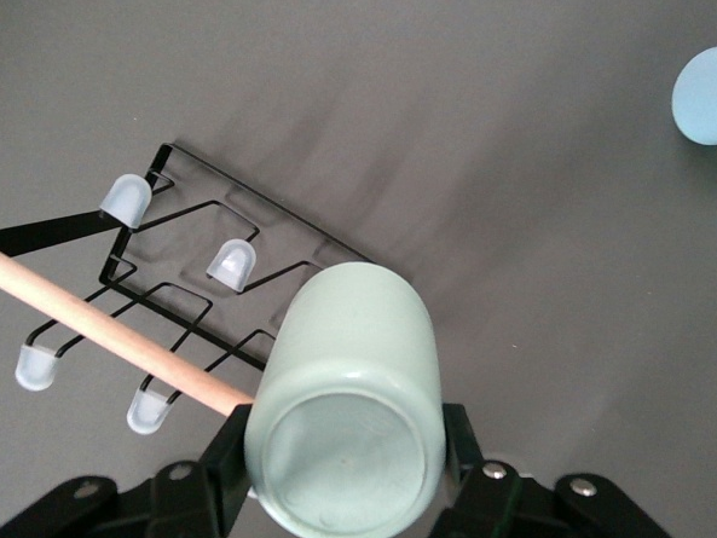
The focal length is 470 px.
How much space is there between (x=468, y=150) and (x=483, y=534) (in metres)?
0.334

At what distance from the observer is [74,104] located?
1.214 ft

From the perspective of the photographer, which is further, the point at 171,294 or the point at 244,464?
the point at 171,294

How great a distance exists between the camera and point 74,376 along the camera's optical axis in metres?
0.415

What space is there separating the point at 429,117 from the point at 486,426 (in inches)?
10.91

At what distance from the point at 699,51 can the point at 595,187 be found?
0.433ft

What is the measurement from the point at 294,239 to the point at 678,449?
1.340 ft

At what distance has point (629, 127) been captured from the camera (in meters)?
0.375

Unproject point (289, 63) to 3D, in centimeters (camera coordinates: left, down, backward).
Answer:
(5.4, -16.0, -36.4)

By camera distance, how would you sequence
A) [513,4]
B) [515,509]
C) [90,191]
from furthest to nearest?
[90,191], [513,4], [515,509]

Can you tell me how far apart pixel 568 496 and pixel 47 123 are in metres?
0.432

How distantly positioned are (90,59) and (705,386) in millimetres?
596

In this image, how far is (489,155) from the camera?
1.243 feet

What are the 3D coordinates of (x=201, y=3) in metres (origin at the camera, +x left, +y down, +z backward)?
(0.120, -0.203, -0.356)

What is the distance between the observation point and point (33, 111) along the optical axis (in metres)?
0.371

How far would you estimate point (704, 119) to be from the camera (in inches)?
13.43

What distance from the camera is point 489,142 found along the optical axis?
377 millimetres

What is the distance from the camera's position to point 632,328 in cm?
40.8

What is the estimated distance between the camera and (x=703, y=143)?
1.204ft

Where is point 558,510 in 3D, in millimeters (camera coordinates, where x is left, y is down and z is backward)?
(-45, 55, -105)

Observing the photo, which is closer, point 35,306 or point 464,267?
point 35,306

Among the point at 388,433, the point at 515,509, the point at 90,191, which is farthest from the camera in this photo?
the point at 90,191

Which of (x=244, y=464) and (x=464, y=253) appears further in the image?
(x=464, y=253)
